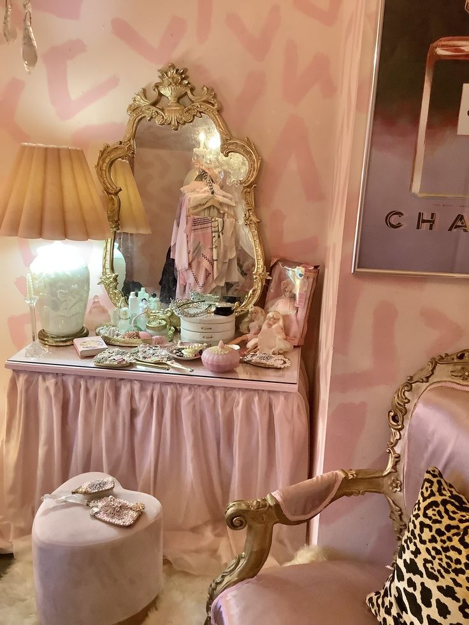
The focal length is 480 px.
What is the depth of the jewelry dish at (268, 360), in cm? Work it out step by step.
Opposite edges: (241, 357), (290, 363)
Physical size ~ 17.9 cm
Apparent size = sqrt((290 - 241)**2 + (363 - 357)**2) = 49 px
Depth = focal length * physical size / apparent size = 480 * 17.9 / 49 = 175.3 cm
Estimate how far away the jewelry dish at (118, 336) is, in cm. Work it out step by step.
Opposite edges: (95, 330), (142, 342)
Physical size ~ 19.0 cm
Apparent size = sqrt((142 - 95)**2 + (342 - 330)**2) = 49 px
Depth = focal length * physical size / apparent size = 480 * 19.0 / 49 = 186.1 cm
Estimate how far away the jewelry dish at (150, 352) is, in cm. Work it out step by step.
Opposite edges: (130, 352), (169, 355)
Physical size ~ 14.4 cm
Apparent size = sqrt((169 - 130)**2 + (355 - 352)**2) = 39 px
Depth = focal length * physical size / apparent size = 480 * 14.4 / 39 = 177.2 cm
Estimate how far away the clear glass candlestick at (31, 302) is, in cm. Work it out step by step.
Opposite edges: (30, 273), (30, 356)
Physical size ~ 31.5 cm
Apparent size = 356 - 273 = 83 px
Depth = focal length * physical size / apparent size = 480 * 31.5 / 83 = 182.2 cm
